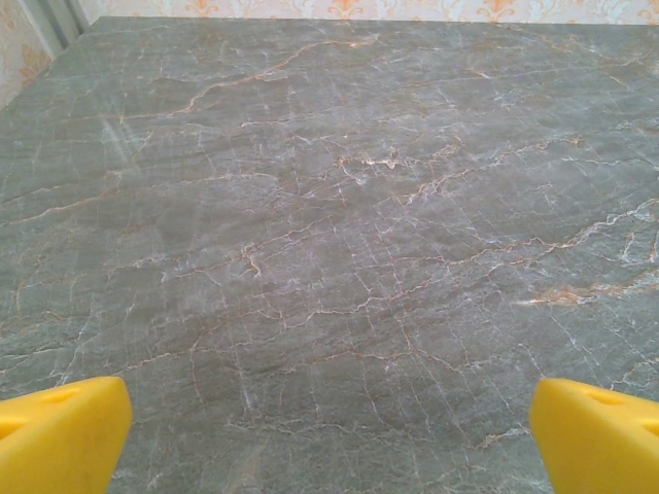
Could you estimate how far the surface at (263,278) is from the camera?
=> Looks like 8.1 in.
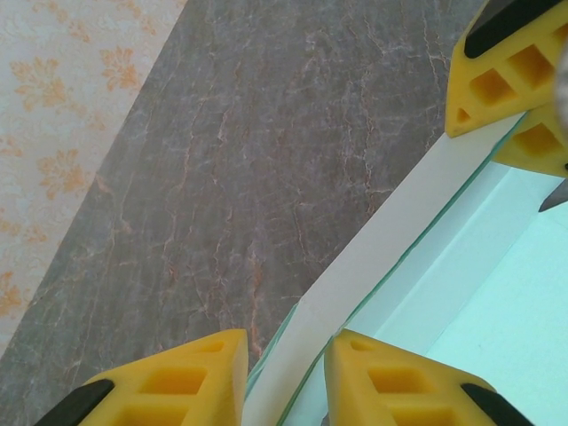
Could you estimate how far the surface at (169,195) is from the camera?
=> Looks like 14.3 in.
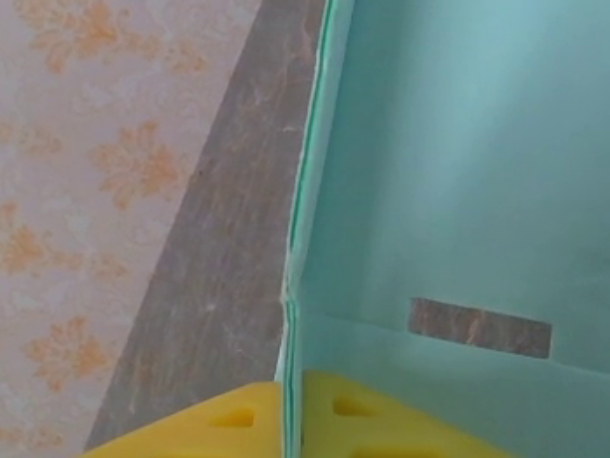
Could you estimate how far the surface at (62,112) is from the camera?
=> Looks like 15.1 in.
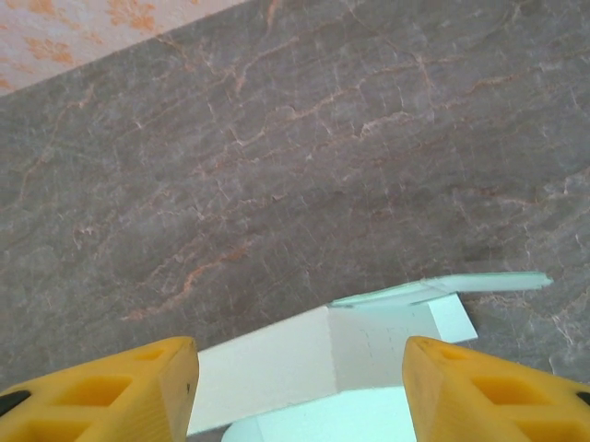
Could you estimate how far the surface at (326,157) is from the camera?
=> Looks like 11.7 in.
